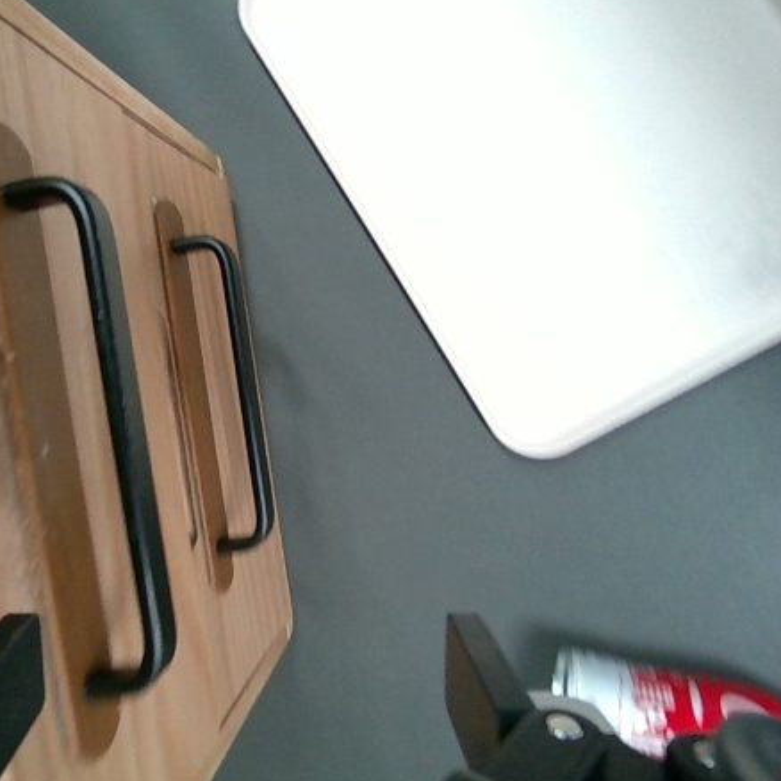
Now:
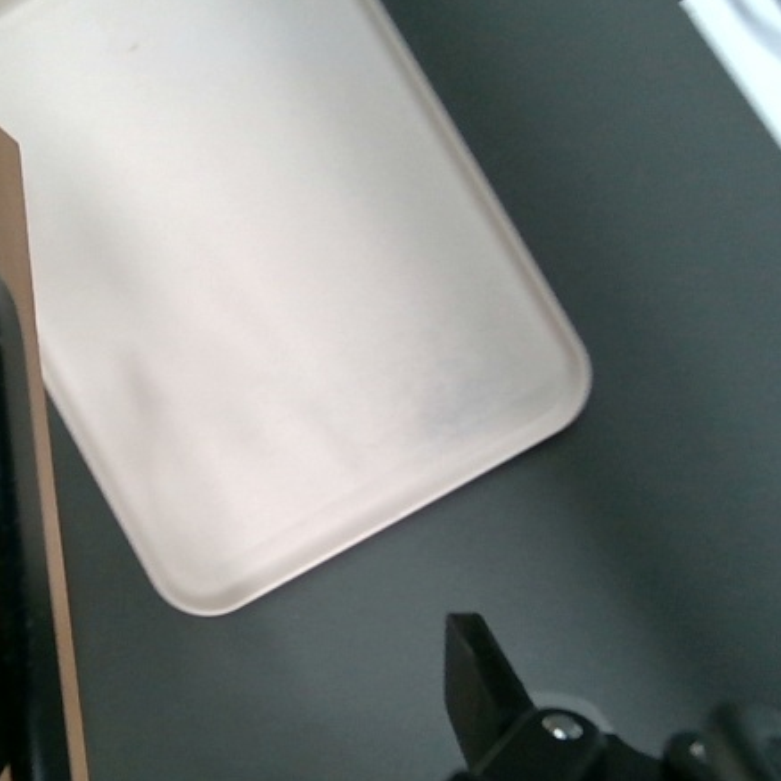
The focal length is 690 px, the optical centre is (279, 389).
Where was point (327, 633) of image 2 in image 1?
[652, 472]
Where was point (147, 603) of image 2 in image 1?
[486, 445]
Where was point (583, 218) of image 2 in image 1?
out of view
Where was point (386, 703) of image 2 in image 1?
[711, 532]
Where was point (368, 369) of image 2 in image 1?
[689, 231]
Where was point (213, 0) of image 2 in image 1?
out of view
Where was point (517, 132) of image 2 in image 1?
out of view
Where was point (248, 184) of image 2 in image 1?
[566, 69]
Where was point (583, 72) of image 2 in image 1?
out of view
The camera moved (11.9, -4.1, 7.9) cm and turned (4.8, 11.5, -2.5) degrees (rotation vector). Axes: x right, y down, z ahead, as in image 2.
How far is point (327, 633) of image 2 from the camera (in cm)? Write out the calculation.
In image 1: (652, 472)
Lens distortion: small
Without the rotation = (652, 472) rotated by (-4.8, -11.5, 2.5) degrees = (488, 535)
Shift in x = 488 - 327 = 161 px
Pixels from centre = 488 - 279 = 209 px
Depth = (focal length * move right - pixels from centre * move ahead) / shift = (690 * 11.9 - 209 * 7.9) / 161 = (8211 - 1651.1) / 161 = 6559.9 / 161 = 40.7 cm
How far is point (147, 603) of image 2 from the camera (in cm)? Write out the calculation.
In image 1: (486, 445)
Lens distortion: small
Without the rotation = (486, 445) rotated by (-4.8, -11.5, 2.5) degrees = (339, 506)
Shift in x = 339 - 147 = 192 px
Pixels from centre = 339 - 279 = 60 px
Depth = (focal length * move right - pixels from centre * move ahead) / shift = (690 * 11.9 - 60 * 7.9) / 192 = (8211 - 474) / 192 = 7737 / 192 = 40.3 cm
